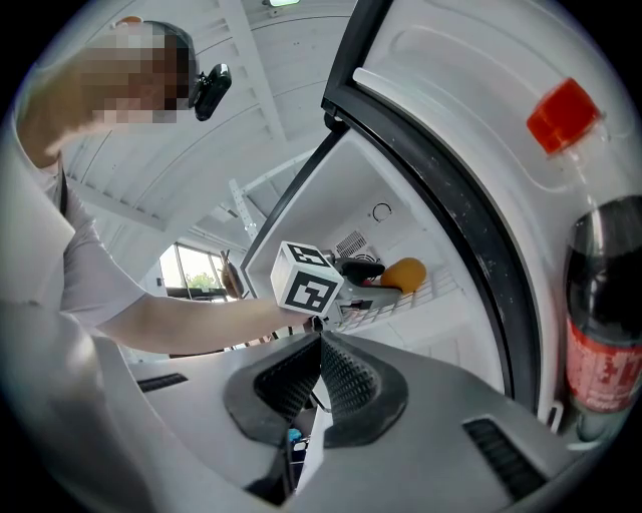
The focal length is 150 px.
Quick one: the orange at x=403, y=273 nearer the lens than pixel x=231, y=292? yes
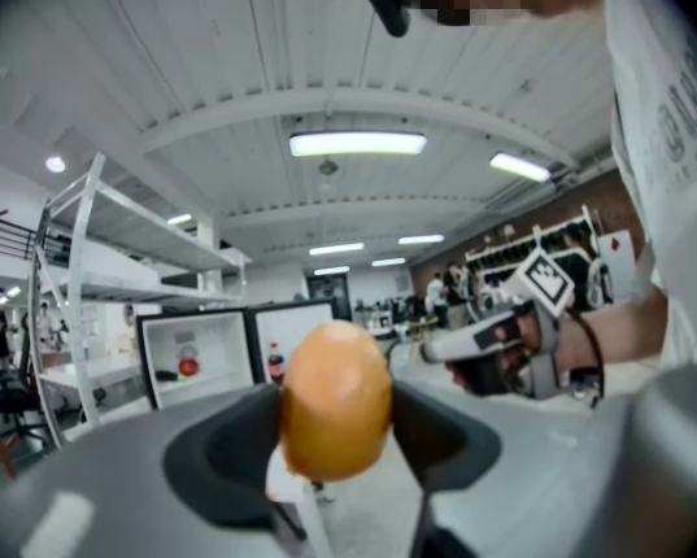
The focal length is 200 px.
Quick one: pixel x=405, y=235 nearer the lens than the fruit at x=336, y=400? no
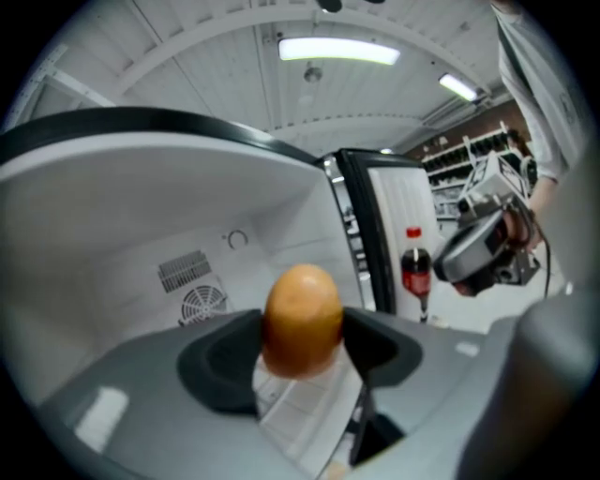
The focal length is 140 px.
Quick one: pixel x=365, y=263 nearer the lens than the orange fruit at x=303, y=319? no
